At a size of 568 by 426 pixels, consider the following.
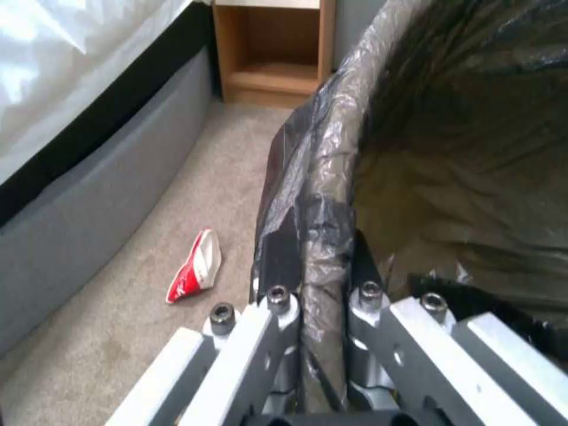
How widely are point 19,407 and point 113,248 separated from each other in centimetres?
27.4

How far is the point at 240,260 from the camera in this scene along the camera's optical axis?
69.5 centimetres

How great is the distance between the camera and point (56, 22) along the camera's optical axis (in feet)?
1.517

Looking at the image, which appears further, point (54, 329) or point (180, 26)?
point (180, 26)

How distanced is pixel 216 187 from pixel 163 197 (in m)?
0.152

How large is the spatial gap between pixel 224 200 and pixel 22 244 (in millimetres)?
440

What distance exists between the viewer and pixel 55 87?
48.5 cm

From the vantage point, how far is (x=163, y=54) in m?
0.772

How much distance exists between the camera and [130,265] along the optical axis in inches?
26.78

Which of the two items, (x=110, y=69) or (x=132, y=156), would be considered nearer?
(x=110, y=69)

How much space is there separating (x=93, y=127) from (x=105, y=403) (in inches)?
15.92

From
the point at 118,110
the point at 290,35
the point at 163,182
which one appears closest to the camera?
the point at 118,110

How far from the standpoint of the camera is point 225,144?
3.271 feet

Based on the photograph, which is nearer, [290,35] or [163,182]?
[163,182]

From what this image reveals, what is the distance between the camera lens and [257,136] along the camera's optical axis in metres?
1.029

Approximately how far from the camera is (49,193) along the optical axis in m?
0.533

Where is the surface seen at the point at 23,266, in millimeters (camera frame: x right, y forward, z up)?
(-463, 513, -71)

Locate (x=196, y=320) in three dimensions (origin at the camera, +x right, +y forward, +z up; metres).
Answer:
(-0.179, 0.600, -0.166)

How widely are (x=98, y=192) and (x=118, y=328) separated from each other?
218 millimetres

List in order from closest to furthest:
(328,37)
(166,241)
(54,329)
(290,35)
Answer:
(54,329), (166,241), (328,37), (290,35)

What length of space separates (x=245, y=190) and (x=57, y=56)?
1.591 ft

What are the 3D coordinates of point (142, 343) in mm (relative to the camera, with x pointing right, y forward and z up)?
(-280, 574, -194)

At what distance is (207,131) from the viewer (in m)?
1.041
